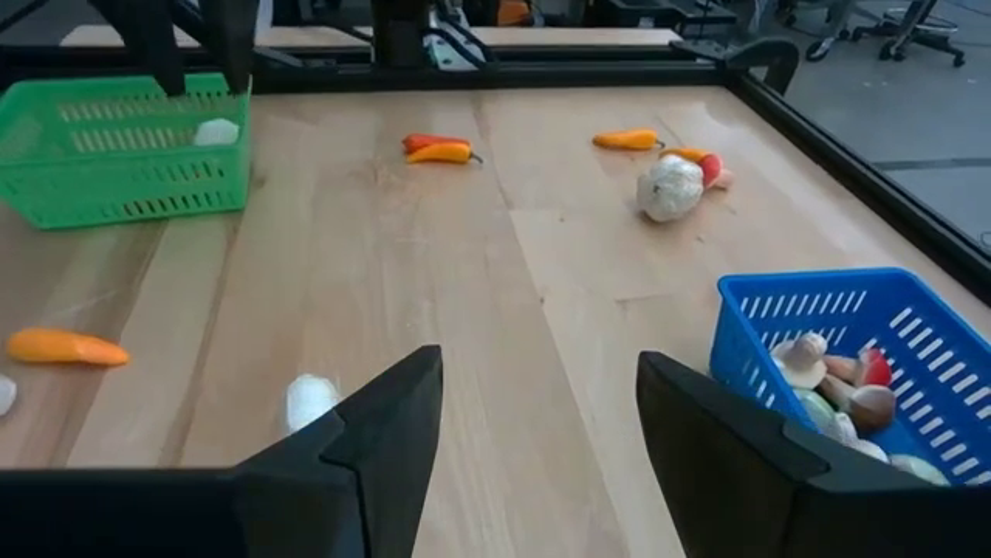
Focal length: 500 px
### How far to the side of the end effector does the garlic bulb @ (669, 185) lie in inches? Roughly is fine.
For the garlic bulb @ (669, 185): 4 inches to the right.

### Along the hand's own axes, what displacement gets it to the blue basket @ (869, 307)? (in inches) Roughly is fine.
In the end effector's frame, the offset from the fingertips to the blue basket @ (869, 307) is 8 inches to the right, 2 inches down and 6 inches forward.

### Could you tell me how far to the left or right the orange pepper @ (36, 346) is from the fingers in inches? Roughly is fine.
About 10 inches to the left, I think.

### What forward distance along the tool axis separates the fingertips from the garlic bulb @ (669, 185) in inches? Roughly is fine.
10 inches along the approach axis.

